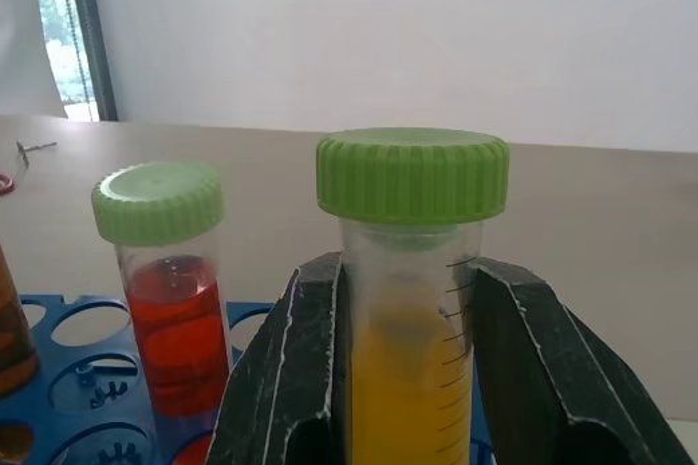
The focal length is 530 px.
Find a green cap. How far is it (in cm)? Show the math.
Pixel: (381, 176)
Edges: (318, 176), (507, 176)
Apparent span = 507 − 318 = 189 px
Physical span ≈ 3.0 cm
Depth = focal length × physical span ÷ apparent span = 530 × 3.0 ÷ 189 = 8.4 cm
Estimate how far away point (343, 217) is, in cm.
8.5
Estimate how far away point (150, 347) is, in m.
0.15
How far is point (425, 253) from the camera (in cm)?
8.7
